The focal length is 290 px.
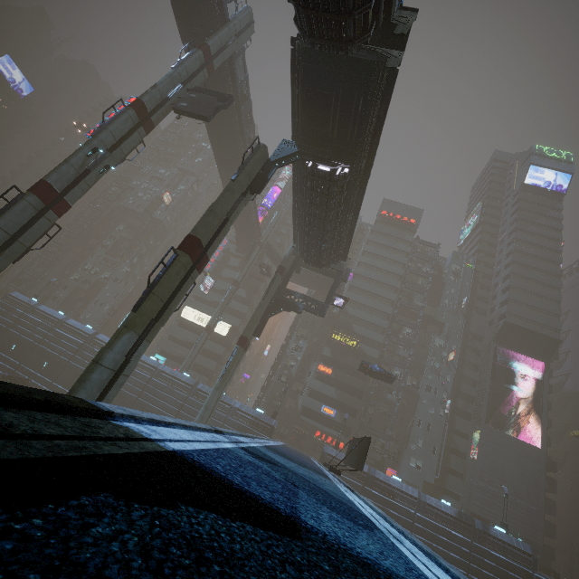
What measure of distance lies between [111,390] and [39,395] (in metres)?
12.6

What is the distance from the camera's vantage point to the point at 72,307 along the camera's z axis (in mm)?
62281

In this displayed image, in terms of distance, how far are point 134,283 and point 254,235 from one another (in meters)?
30.9

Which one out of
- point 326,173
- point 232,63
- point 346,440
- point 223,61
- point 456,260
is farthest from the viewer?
point 456,260

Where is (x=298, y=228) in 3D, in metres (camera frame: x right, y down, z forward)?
(0.81, -5.76, 27.30)

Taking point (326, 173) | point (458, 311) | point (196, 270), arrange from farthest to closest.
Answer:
point (458, 311) > point (326, 173) > point (196, 270)

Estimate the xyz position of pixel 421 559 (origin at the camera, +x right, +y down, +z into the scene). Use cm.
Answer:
(169, 346, 371)

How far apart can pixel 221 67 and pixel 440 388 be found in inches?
2201

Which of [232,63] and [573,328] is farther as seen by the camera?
[573,328]

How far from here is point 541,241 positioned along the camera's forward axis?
5878 cm

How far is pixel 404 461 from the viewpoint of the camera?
45.1 metres

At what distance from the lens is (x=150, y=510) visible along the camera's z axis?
54.6 inches

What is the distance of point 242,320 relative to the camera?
58.2 m

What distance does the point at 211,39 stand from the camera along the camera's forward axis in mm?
25047

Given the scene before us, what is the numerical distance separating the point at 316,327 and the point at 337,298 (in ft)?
79.3

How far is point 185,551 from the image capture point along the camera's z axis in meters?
1.19

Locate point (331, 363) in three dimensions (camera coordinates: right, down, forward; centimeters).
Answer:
(724, 1269, 4984)

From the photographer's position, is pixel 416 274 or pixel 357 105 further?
pixel 416 274

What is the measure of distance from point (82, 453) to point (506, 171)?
4002 inches

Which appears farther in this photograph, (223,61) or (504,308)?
(504,308)

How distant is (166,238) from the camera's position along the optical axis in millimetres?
68750

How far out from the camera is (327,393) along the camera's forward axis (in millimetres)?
47156

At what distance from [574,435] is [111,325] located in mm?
88392
